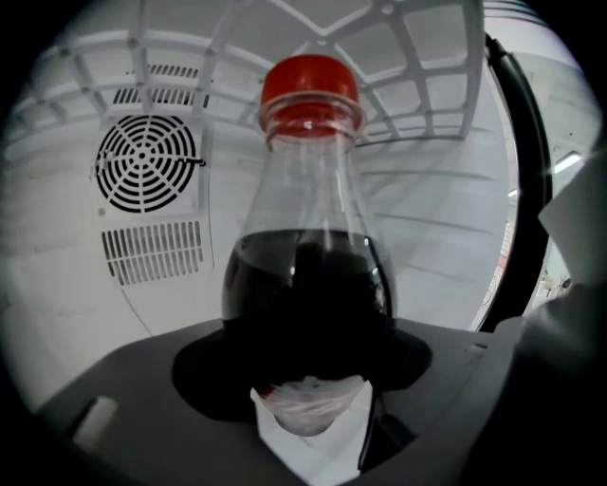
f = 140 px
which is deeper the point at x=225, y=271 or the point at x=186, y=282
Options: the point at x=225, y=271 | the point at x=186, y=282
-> the point at x=225, y=271
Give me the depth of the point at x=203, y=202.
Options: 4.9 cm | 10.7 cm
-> 10.7 cm
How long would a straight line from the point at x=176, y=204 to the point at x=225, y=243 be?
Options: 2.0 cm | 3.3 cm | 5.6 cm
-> 5.6 cm
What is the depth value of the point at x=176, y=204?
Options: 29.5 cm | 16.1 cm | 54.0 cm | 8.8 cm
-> 8.8 cm
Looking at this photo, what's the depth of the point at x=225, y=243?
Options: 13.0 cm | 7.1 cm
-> 13.0 cm
